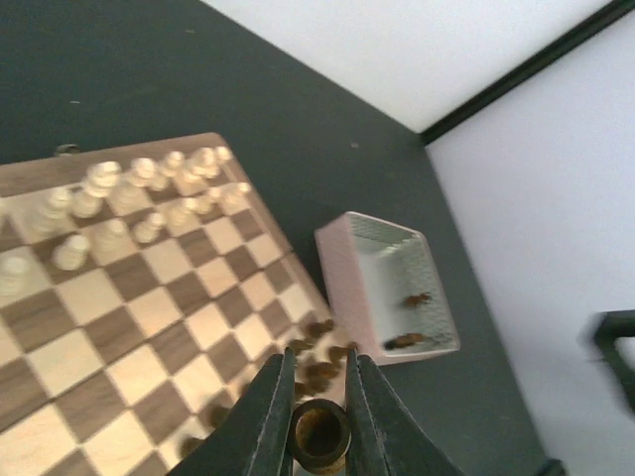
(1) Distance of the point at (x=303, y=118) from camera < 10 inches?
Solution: No.
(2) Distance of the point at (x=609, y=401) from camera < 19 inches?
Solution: No.
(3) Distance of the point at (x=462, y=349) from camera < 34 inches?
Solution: Yes.
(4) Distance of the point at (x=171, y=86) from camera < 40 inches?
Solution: Yes.
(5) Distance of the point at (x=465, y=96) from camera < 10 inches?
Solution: No.
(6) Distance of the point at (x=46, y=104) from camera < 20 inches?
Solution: Yes.
